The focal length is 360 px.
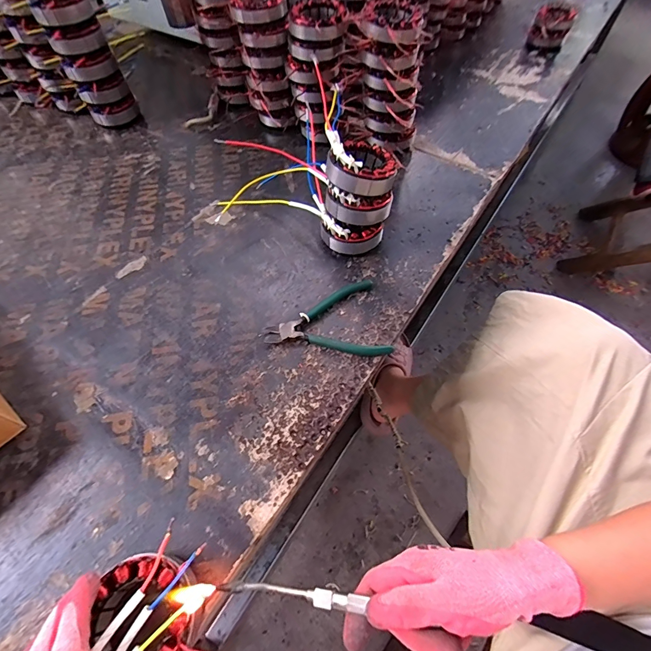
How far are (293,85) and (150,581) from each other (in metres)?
0.69

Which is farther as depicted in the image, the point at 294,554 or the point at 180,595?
the point at 294,554

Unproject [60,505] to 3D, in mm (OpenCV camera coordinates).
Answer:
(-251, 170, 338)

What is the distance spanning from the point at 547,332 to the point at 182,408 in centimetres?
48.4

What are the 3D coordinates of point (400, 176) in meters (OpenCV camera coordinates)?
(0.127, -0.254, 0.609)

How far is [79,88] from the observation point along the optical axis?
2.091 feet

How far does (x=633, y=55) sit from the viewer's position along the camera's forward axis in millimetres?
1402

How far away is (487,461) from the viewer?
0.51m

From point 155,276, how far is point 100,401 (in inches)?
7.16

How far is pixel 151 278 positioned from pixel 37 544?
31.2 cm

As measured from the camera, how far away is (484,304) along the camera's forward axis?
3.703ft

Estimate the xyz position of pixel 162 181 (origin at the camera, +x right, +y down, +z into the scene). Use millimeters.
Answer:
(-277, -245, 610)

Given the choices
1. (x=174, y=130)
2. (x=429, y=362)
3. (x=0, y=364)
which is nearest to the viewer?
(x=0, y=364)

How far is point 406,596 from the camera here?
25.4 cm

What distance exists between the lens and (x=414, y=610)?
0.808 ft

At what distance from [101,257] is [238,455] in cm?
35.9

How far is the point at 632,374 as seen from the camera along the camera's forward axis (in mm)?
412

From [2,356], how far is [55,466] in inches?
6.59

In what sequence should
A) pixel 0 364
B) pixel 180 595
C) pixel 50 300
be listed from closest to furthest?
pixel 180 595, pixel 0 364, pixel 50 300

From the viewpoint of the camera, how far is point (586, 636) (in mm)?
312

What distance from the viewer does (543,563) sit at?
259 millimetres

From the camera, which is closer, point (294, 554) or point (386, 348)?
point (386, 348)

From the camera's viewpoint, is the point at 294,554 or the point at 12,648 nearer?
the point at 12,648
